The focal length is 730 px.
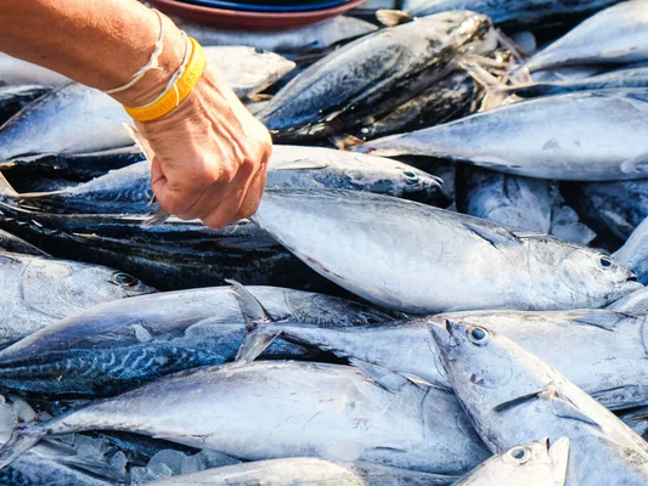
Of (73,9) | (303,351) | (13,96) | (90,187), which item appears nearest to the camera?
(73,9)

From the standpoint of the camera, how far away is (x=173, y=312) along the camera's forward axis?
6.26ft

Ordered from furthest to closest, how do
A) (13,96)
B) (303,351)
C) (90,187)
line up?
(13,96)
(90,187)
(303,351)

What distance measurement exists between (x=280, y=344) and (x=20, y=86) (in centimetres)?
158

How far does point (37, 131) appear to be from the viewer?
2.55 metres

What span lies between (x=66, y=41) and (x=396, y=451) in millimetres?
1063

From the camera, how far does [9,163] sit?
2.44 metres

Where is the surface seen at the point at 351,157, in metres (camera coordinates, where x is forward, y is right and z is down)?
(2.34, 0.09, -0.27)

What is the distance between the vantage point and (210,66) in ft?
4.63

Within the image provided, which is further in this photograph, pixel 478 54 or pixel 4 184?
pixel 478 54

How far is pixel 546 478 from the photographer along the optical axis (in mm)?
1377

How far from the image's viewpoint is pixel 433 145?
2469mm

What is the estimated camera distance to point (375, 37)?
9.14 feet

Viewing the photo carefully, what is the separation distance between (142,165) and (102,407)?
845 mm

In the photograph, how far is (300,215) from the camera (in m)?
1.98

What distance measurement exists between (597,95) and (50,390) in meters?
1.94

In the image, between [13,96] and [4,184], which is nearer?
[4,184]

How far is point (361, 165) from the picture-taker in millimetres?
2313

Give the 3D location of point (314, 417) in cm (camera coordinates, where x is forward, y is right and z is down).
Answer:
(163, -2, 39)

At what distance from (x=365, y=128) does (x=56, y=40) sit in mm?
1573

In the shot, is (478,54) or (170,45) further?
(478,54)

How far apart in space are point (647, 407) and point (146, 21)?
4.60 ft

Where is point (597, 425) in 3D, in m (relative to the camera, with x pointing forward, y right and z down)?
(1.50, 0.57, 0.38)
